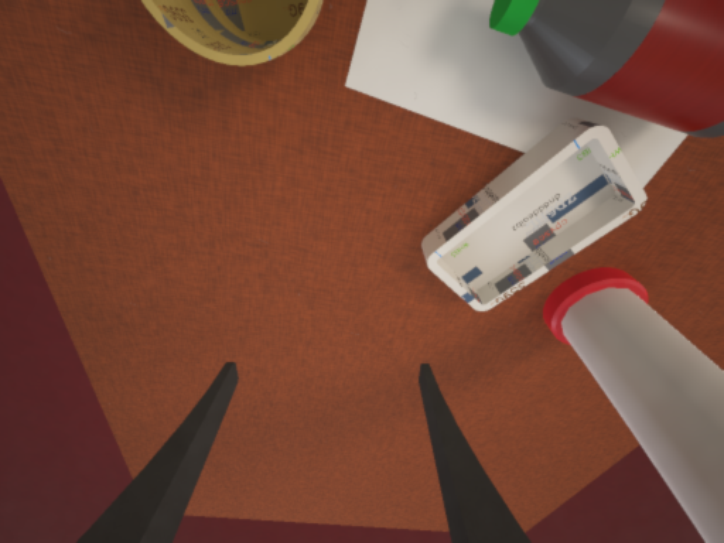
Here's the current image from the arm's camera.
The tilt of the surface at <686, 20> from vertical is 76 deg.
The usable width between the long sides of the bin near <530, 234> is 0.070 meters.
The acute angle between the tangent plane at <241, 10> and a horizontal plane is 0 deg.
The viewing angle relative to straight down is 34 deg.
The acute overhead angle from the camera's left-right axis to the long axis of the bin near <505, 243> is 46 deg.
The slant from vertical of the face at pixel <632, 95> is 39 deg.
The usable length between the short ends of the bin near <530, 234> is 0.137 meters.
